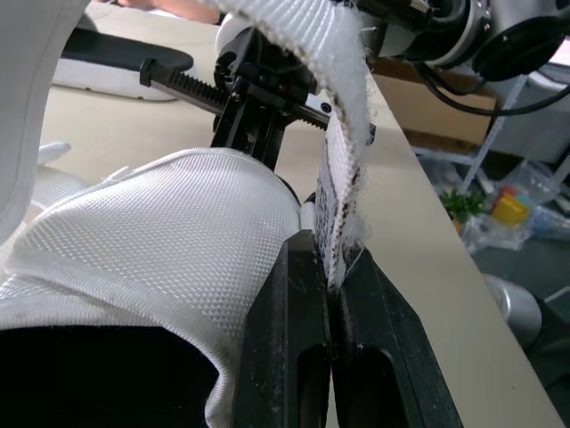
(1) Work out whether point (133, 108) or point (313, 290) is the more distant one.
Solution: Point (133, 108).
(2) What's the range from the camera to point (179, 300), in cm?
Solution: 7.2 cm.
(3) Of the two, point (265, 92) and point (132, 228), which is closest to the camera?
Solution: Point (132, 228).
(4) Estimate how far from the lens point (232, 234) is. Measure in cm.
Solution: 9.2 cm.
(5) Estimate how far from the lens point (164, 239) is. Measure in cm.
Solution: 8.5 cm.
